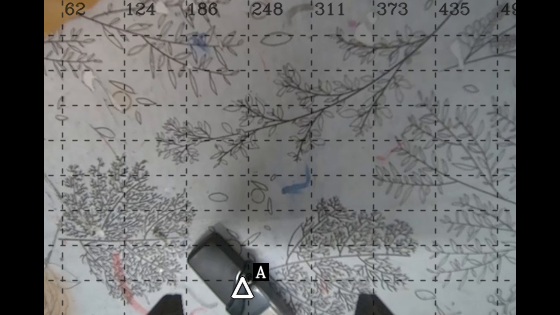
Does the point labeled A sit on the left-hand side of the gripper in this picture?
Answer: Yes.
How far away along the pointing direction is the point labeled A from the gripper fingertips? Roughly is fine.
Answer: The gripper's remaining advance to be level with the point labeled A is 0.02 m.
